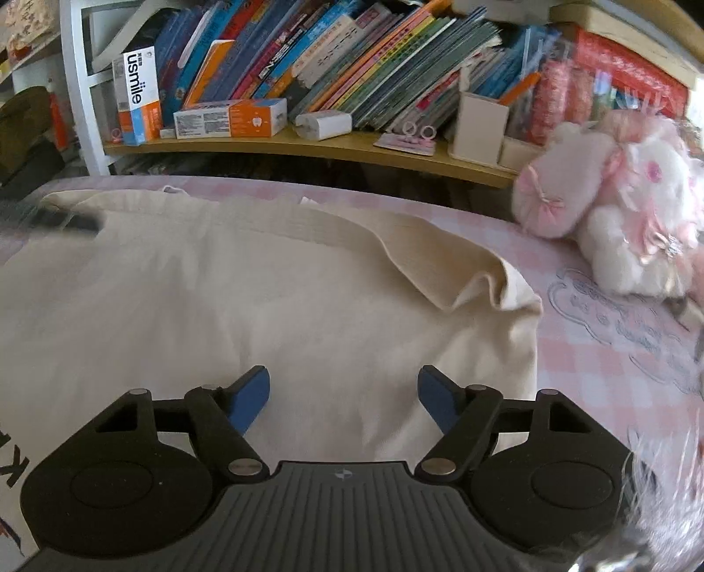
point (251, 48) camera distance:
320 millimeters.
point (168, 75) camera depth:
357 millimeters.
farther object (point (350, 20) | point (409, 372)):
Point (350, 20).
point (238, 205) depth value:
279 millimeters.
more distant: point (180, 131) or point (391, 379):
Point (180, 131).
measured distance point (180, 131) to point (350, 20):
257 millimeters.
